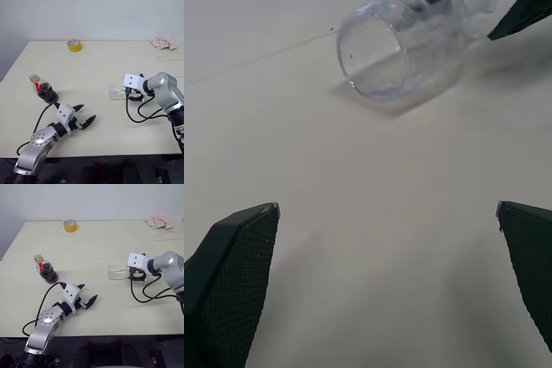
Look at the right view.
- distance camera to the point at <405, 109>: 23 centimetres
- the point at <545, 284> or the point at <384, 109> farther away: the point at <384, 109>
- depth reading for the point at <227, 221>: 8 centimetres
